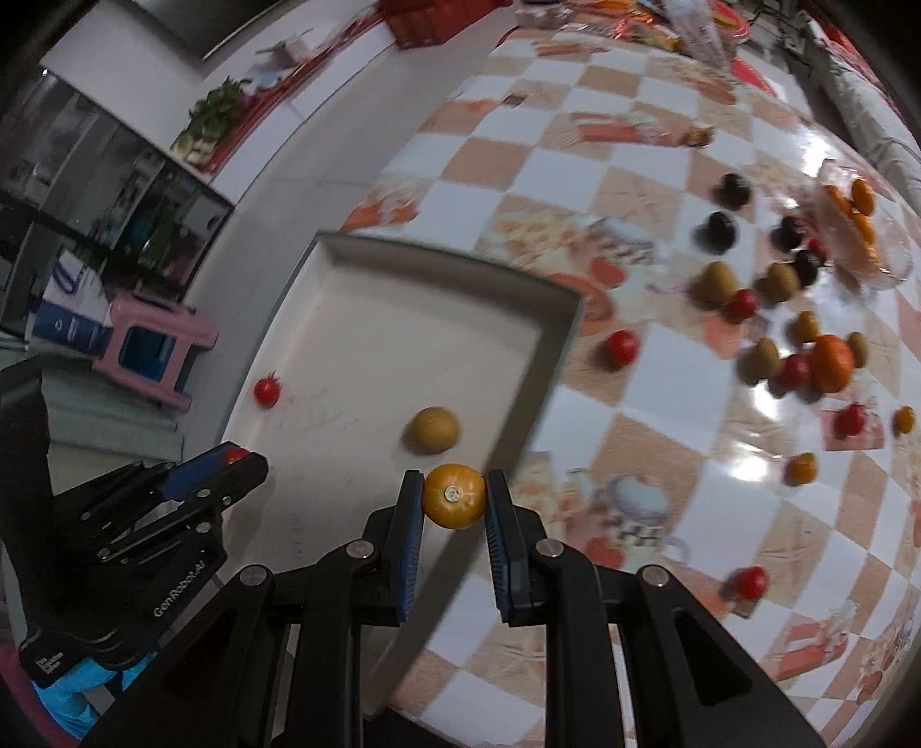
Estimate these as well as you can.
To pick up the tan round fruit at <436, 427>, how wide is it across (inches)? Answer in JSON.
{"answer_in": 1.1}

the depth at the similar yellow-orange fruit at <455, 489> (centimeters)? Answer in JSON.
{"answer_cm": 10.3}

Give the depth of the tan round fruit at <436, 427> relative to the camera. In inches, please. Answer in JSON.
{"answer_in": 7.5}

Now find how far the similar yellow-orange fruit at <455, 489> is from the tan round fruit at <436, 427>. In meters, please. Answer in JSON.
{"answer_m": 0.088}

